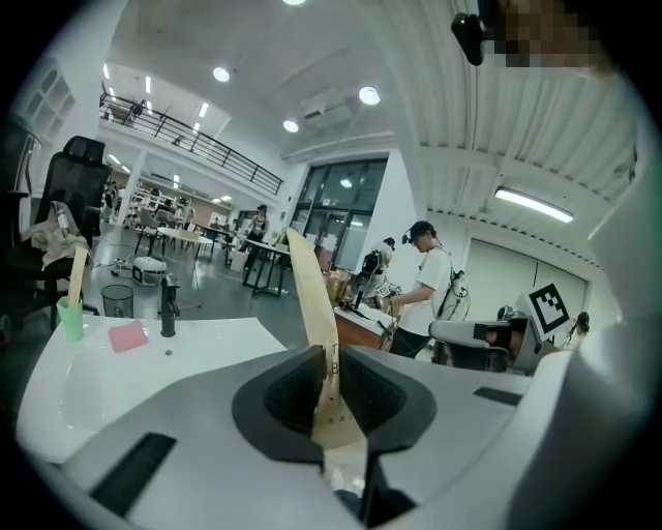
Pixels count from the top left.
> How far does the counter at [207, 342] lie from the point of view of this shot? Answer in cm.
Around 43.5 cm.
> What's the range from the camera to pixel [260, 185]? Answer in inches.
246.0 in, roughly.
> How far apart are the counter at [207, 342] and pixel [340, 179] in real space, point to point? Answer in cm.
Best guess: 659.3 cm.
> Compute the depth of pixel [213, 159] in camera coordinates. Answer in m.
About 4.636 m from the camera.
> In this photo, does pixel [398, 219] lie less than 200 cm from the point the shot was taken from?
no
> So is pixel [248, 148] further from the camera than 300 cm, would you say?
yes
